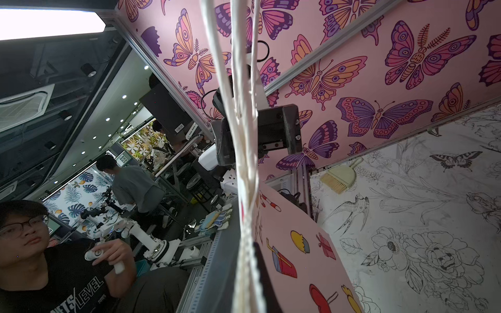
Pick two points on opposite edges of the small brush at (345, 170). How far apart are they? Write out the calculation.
True span ≈ 15.3 cm
Endpoints: (330, 188), (358, 157)
Apparent span = √((358 − 330)² + (188 − 157)²) = 42 px
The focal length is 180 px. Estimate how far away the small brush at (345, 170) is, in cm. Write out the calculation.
Distance = focal length × true span / apparent span = 180 × 15.3 / 42 = 65.6 cm
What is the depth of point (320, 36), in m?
0.563
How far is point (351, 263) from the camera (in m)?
0.453
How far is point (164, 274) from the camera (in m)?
0.824
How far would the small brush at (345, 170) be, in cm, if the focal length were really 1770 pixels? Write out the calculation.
Distance = focal length × true span / apparent span = 1770 × 15.3 / 42 = 644.8 cm
